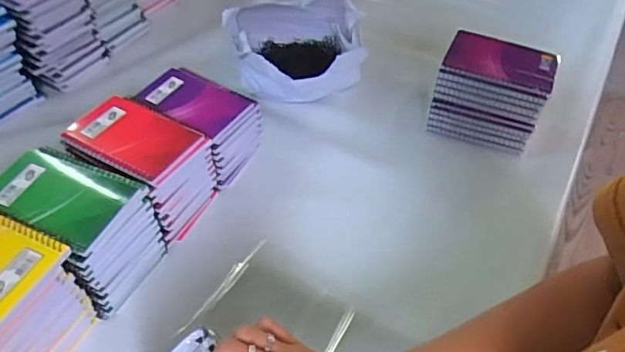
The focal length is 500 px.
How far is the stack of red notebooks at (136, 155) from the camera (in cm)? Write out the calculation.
Endpoints: (90, 110), (201, 215)
Actual span ≈ 17.2 cm
Apparent span = √((201 - 90)² + (215 - 110)²) = 153 px
Depth = focal length · actual span / apparent span = 500 · 17.2 / 153 = 56.2 cm
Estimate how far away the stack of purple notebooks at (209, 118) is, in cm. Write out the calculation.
Endpoints: (164, 72), (249, 161)
Actual span ≈ 15.5 cm
Apparent span = √((249 - 164)² + (161 - 72)²) = 123 px
Depth = focal length · actual span / apparent span = 500 · 15.5 / 123 = 63.0 cm
